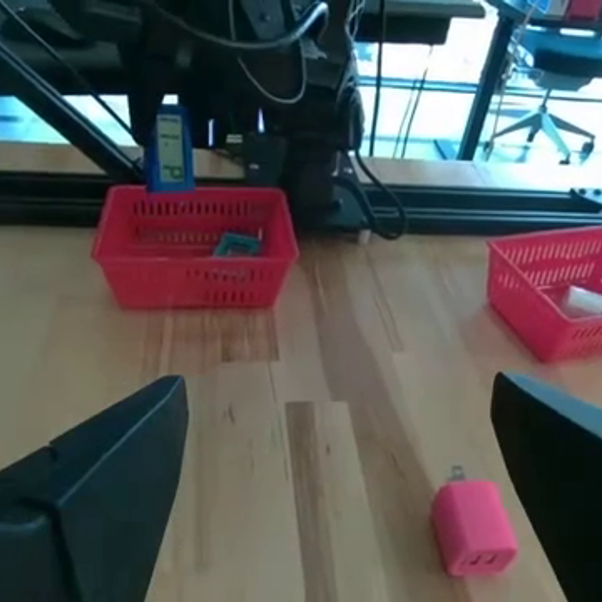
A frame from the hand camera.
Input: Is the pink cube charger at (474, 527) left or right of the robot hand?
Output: right
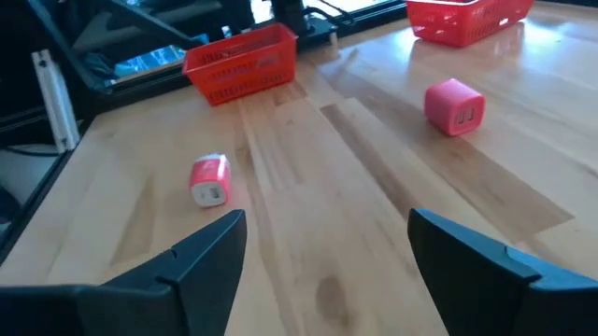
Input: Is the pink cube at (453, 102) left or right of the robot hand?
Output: right
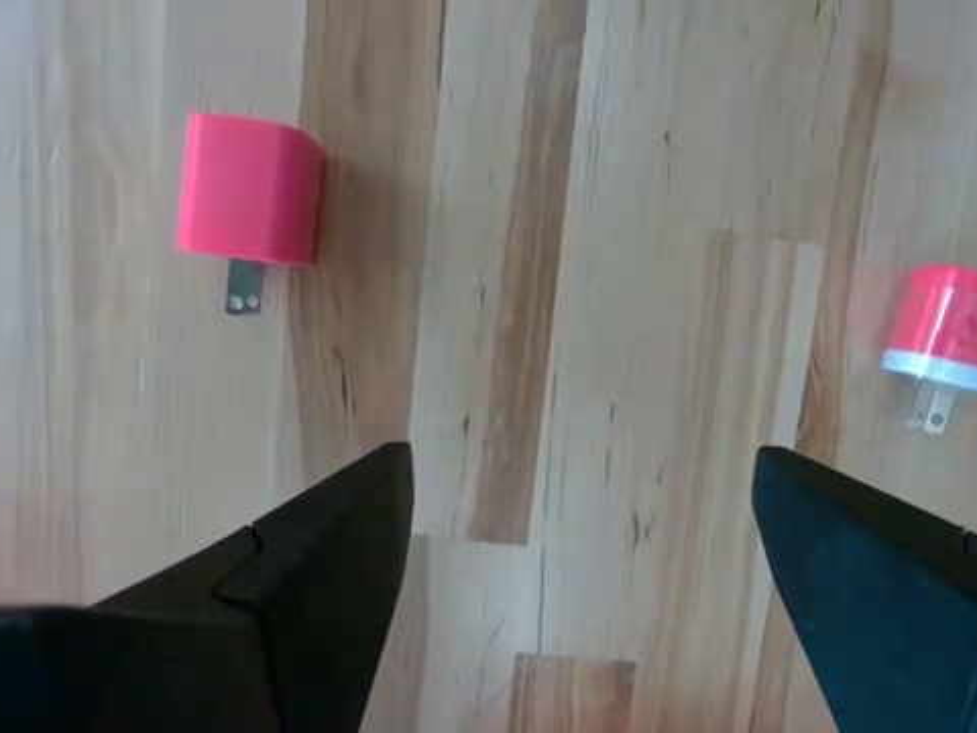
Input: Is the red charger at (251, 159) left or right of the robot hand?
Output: left
